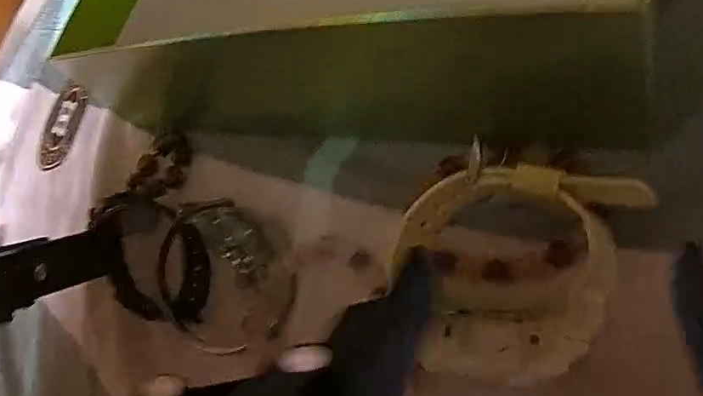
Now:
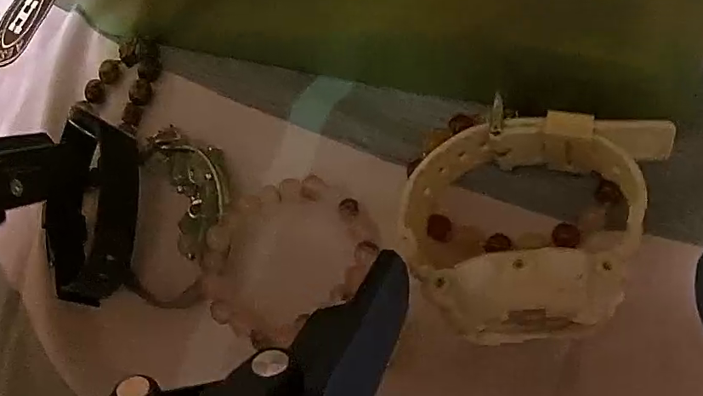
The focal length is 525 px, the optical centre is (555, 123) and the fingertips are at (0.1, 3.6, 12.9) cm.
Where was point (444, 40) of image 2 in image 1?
[417, 95]
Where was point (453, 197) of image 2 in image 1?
[451, 236]
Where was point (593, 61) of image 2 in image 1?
[559, 93]
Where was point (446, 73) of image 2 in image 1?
[433, 121]
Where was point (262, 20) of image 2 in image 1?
[263, 99]
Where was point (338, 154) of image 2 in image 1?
[349, 210]
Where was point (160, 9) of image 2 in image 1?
[178, 101]
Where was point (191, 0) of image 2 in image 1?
[202, 92]
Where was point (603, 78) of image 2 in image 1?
[572, 107]
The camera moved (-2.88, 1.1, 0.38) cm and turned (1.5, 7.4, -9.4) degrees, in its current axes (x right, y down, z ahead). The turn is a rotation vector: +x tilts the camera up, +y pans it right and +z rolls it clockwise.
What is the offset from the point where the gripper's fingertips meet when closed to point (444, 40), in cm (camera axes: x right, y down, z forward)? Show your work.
Same point in image 1: (417, 95)
Lens distortion: small
Without the rotation = (417, 95) rotated by (-1.5, -7.4, 9.4) degrees = (348, 79)
Shift in x = 348 − 444 = -96 px
Pixels from centre = 348 − 555 = -207 px
Depth = (focal length × move right − pixels from centre × move ahead) / shift = (525 × (-2.88) − (-207) × 0.38) / (-96) = (-1512 − (-78.66)) / (-96) = -1433.34 / (-96) = 14.9 cm
Right of the camera = (x − centre x) × depth / focal length = (444 − 555) × 14.9 / 525 = -3.2 cm
Down from the camera = (y − centre y) × depth / focal length = (40 − 123) × 14.9 / 525 = -2.4 cm
Offset = (right, down, depth) − fingertips = (-3.2, -2.4, 14.9) − (0.1, 3.6, 12.9) = (-3.3, -6.0, 2.0) cm
Would closing now pinch that exact spot? no
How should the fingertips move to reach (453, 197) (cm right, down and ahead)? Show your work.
Same point in image 1: (451, 236)
Lens distortion: small
Without the rotation = (451, 236) rotated by (-1.5, -7.4, 9.4) degrees = (358, 230)
Shift in x = 358 − 453 = -95 px
Pixels from centre = 358 − 555 = -197 px
Depth = (focal length × move right − pixels from centre × move ahead) / shift = (525 × (-2.88) − (-197) × 0.38) / (-95) = (-1512 − (-74.86)) / (-95) = -1437.14 / (-95) = 15.1 cm
Right of the camera = (x − centre x) × depth / focal length = (453 − 555) × 15.1 / 525 = -2.9 cm
Down from the camera = (y − centre y) × depth / focal length = (197 − 123) × 15.1 / 525 = 2.1 cm
Offset = (right, down, depth) − fingertips = (-2.9, 2.1, 15.1) − (0.1, 3.6, 12.9) = (-3.0, -1.5, 2.2) cm
Would closing now pinch that exact spot? no
